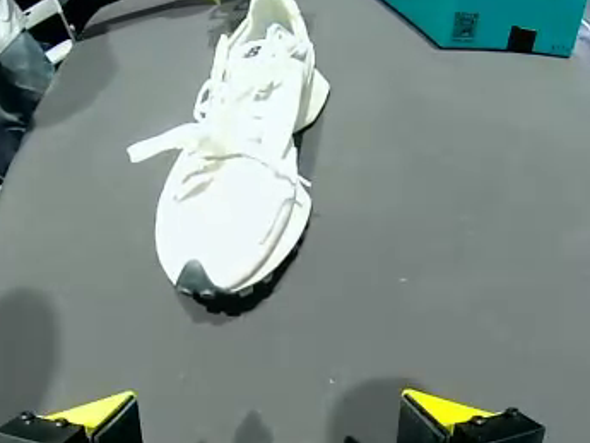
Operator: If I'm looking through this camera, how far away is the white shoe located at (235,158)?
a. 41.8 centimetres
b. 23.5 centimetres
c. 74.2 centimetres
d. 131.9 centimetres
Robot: b
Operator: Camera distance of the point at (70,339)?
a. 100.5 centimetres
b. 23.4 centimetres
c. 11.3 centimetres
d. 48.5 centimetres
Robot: b
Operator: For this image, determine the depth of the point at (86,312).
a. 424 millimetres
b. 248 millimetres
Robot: b
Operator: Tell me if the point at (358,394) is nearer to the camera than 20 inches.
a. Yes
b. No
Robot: a
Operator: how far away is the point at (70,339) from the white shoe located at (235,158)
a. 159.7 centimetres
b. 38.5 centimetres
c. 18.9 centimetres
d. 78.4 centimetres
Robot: c
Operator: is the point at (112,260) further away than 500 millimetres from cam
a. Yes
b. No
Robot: b
